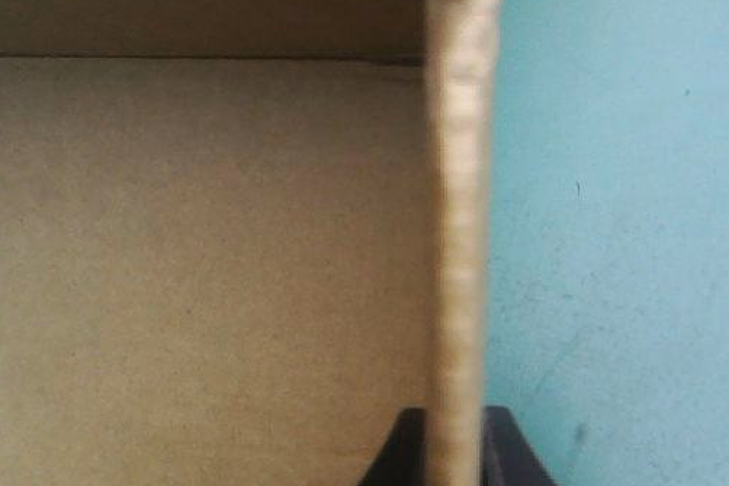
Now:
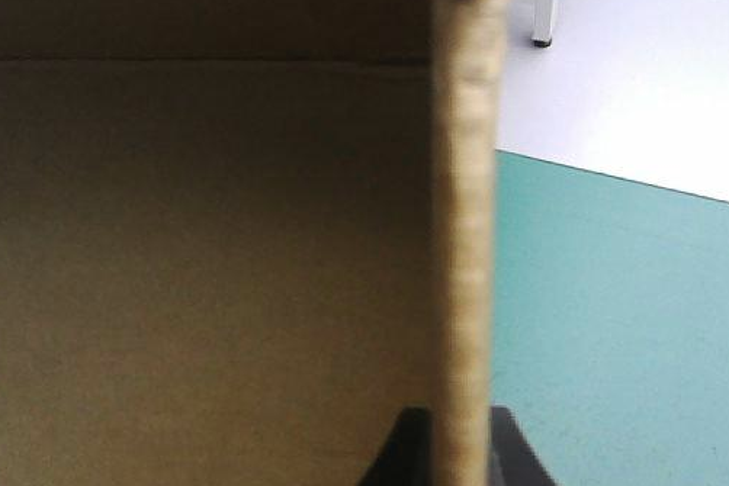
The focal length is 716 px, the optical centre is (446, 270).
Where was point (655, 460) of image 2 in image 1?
[502, 203]
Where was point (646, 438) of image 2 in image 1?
[496, 182]
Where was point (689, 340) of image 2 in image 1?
[553, 71]
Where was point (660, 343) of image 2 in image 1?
[522, 78]
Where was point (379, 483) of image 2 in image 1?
on the gripper
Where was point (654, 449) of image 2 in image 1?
[502, 192]
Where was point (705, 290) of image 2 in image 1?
[579, 11]
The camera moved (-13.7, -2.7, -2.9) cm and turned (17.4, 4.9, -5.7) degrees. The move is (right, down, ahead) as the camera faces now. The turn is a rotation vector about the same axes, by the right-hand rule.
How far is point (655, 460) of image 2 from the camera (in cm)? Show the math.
Same point in image 1: (502, 203)
Lens distortion: small
With the camera's turn undone = (502, 203) rotated by (-17.4, -4.9, 5.7) degrees = (436, 425)
Shift in x = 436 − 655 = -219 px
Pixels from centre = 436 − 446 = -10 px
Depth = (focal length × move right − pixels from centre × move ahead) ÷ shift = (716 × (-13.7) − (-10) × (-2.9)) ÷ (-219) = (-9809.2 − 29) ÷ (-219) = -9838.2 ÷ (-219) = 44.9 cm
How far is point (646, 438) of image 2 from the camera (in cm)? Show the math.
Same point in image 1: (496, 182)
Lens distortion: small
With the camera's turn undone = (496, 182) rotated by (-17.4, -4.9, 5.7) degrees = (432, 403)
Shift in x = 432 − 646 = -214 px
Pixels from centre = 432 − 446 = -14 px
Depth = (focal length × move right − pixels from centre × move ahead) ÷ shift = (716 × (-13.7) − (-14) × (-2.9)) ÷ (-214) = (-9809.2 − 40.6) ÷ (-214) = -9849.8 ÷ (-214) = 46.0 cm
